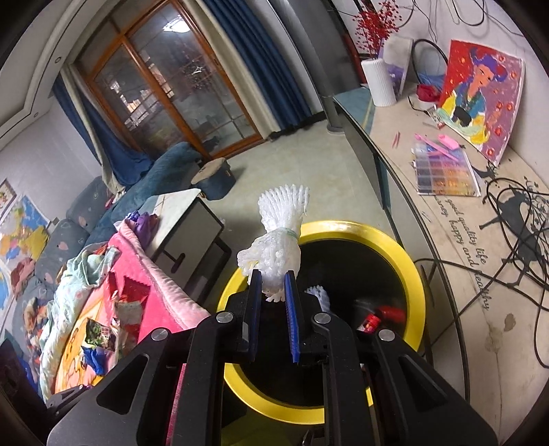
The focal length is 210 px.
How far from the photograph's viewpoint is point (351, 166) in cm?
120.5

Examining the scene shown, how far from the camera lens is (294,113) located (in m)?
1.72

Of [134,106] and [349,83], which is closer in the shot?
[349,83]

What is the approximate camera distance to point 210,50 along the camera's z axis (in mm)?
1493

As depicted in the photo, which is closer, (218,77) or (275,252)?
(275,252)

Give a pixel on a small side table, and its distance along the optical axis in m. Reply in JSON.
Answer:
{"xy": [192, 223], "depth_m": 0.917}

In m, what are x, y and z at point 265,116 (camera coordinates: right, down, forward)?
(-0.070, -1.019, 1.799)

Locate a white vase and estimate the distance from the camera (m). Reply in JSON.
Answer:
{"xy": [377, 82], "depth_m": 0.579}

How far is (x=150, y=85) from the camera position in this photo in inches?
66.83

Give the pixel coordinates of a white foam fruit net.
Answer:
(278, 240)

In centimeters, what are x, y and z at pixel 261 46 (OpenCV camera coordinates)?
(-9.6, -149.4, 128.3)

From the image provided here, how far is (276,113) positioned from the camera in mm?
1707

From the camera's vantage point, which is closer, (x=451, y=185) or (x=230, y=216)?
(x=451, y=185)

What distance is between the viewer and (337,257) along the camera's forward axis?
31.9 cm

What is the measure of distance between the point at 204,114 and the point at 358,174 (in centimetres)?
189.8

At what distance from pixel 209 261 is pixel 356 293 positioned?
85.2cm

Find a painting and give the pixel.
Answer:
[480, 93]

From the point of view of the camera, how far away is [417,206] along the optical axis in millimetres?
327

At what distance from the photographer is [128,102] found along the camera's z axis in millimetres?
1886

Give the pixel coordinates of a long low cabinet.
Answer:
(456, 247)

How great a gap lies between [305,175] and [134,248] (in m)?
1.11

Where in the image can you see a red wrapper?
[384, 314]

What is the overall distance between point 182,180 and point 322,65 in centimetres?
163.7
